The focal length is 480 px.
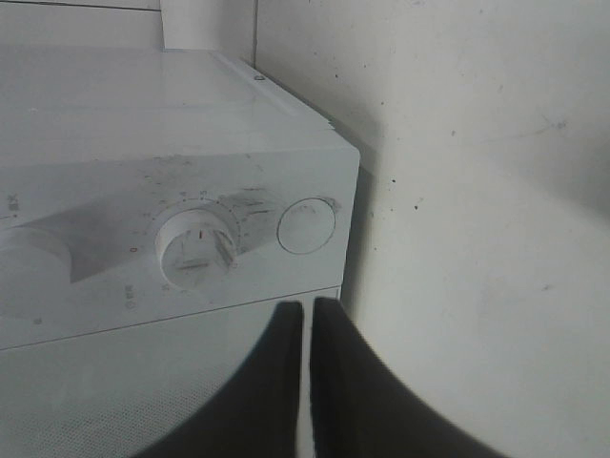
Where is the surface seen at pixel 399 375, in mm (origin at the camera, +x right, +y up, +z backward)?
(55, -96, -278)

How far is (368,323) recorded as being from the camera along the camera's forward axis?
1.003 feet

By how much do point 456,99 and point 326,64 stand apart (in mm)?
138

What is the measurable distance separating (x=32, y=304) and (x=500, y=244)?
0.659 feet

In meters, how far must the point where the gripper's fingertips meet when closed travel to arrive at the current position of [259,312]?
0.169

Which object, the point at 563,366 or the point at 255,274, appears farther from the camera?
the point at 255,274

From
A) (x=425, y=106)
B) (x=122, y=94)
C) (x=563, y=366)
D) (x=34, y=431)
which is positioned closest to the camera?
(x=563, y=366)

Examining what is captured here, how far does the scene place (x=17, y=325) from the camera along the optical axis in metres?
0.228

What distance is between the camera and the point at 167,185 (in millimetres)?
227

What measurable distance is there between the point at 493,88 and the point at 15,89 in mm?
279

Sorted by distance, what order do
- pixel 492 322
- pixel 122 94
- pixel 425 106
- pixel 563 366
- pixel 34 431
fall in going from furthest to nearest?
pixel 122 94, pixel 34 431, pixel 425 106, pixel 492 322, pixel 563 366

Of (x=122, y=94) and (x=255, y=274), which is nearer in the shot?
(x=255, y=274)

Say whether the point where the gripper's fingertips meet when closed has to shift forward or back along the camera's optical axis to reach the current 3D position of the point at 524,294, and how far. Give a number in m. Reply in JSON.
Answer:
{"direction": "forward", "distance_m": 0.067}

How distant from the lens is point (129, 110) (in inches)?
11.15

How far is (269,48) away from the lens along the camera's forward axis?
0.434 metres

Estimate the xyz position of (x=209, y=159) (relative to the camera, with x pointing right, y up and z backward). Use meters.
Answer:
(-0.046, 0.024, -0.230)

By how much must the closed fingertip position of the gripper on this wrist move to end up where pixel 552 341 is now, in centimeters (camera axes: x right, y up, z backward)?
(9.1, -1.7, -5.7)

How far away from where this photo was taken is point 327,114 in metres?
0.340

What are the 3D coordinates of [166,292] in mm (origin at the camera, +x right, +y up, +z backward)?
(-73, -43, -252)

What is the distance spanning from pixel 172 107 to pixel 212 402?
0.253m

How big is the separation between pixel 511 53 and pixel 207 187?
14.5 cm

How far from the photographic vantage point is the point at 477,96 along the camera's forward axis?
202mm

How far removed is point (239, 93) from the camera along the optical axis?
1.147ft

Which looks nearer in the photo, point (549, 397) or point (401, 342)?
point (549, 397)

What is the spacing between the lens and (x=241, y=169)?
0.238m

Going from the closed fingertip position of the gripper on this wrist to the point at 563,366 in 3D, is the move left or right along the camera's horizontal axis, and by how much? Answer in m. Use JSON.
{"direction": "right", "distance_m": 0.093}

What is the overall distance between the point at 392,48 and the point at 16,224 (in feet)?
0.661
